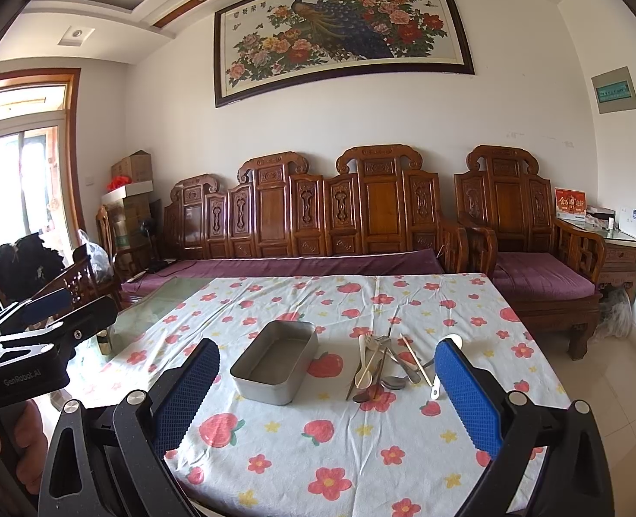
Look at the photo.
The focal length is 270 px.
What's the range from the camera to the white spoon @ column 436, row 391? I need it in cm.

39.2

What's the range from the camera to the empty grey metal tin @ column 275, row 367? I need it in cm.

52.5

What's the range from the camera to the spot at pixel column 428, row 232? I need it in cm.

144.1

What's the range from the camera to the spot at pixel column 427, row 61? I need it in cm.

121.3

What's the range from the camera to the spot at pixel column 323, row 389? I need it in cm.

44.9

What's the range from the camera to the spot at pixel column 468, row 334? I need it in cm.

53.1

